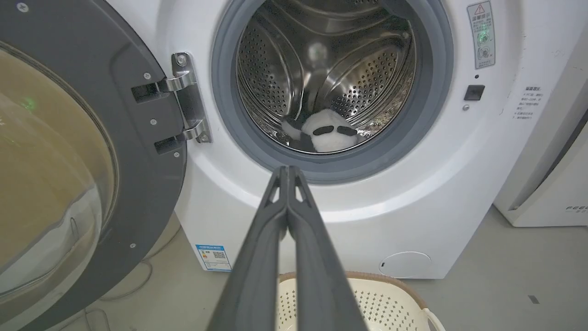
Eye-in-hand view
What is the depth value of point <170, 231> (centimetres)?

73.9 centimetres.

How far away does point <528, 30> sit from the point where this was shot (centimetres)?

24.2 centimetres.

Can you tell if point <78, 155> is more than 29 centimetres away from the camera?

No.

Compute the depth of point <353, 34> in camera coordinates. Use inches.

24.3 inches.

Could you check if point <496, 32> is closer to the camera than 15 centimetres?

No.

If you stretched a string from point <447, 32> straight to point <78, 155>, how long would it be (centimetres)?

42.0 centimetres.

